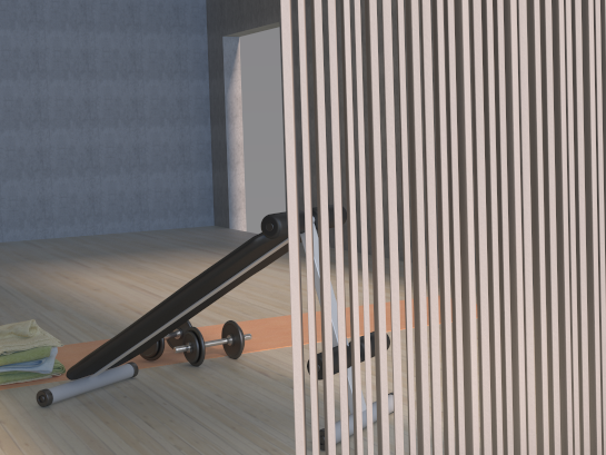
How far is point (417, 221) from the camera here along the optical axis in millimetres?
1881

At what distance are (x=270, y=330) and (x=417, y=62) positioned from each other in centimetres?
338

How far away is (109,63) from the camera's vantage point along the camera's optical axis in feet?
34.4

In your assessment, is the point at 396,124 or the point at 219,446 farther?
the point at 396,124

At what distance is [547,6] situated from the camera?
1985 mm

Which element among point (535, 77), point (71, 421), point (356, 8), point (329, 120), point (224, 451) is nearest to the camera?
point (356, 8)

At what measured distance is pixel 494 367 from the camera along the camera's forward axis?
1998 mm

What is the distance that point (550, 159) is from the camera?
2014 millimetres

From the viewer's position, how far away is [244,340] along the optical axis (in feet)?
14.7

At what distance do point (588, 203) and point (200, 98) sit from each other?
29.9 ft

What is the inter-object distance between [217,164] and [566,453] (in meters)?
9.02

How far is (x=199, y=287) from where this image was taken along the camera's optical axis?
3.50m

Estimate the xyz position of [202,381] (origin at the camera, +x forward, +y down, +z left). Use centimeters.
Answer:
(415, 63, 41)

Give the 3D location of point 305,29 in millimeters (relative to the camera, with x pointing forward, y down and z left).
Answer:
(1754, -354, -4)

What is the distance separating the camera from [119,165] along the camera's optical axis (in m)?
10.6

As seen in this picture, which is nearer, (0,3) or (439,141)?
(439,141)

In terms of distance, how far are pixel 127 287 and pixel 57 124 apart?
4.02 meters

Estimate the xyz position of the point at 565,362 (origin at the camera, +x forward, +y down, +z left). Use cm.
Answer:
(207, 28, -56)

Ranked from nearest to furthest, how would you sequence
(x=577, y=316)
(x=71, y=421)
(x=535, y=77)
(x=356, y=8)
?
(x=356, y=8) → (x=535, y=77) → (x=577, y=316) → (x=71, y=421)

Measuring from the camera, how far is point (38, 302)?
634cm

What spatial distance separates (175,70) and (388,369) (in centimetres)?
721

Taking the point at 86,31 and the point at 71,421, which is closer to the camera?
the point at 71,421

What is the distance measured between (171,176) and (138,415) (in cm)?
733
